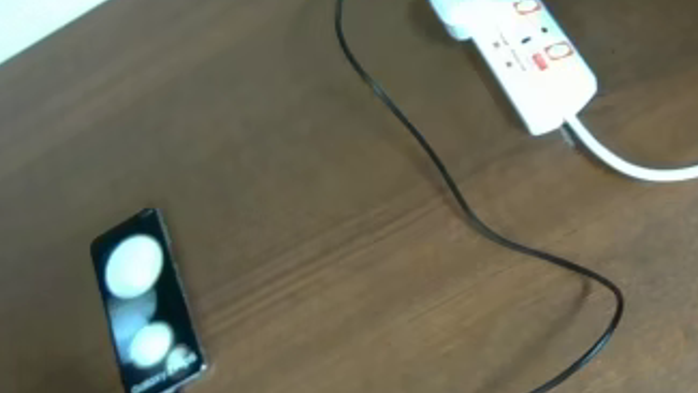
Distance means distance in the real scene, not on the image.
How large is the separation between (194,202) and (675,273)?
410 mm

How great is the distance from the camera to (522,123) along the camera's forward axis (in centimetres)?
55.1

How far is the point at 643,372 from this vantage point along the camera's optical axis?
0.45m

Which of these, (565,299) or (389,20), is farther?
(389,20)

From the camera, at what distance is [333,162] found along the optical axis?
60.7cm

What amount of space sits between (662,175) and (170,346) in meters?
0.41

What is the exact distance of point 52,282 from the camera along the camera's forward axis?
0.67 m

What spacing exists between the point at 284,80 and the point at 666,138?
346mm

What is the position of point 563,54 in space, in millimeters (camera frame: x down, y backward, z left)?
(-113, -532, -170)

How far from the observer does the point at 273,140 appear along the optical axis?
0.64 m

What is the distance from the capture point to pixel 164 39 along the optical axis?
744mm

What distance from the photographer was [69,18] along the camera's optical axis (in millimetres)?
805

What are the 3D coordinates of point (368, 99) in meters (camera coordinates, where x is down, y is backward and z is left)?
(-0.085, -0.618, -0.019)

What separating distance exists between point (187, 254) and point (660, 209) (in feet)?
1.29

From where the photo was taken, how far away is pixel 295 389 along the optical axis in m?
0.54

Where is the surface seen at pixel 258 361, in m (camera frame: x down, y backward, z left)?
(0.128, -0.565, 0.067)

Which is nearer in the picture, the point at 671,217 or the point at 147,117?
the point at 671,217

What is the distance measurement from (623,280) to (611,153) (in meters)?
0.10

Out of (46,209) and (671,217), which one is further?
(46,209)

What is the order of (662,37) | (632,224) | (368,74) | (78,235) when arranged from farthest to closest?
(78,235) → (368,74) → (662,37) → (632,224)

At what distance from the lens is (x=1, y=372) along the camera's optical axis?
65.8 cm

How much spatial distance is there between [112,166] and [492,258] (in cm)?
38.2

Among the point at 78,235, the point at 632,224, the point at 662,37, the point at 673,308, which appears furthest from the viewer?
the point at 78,235
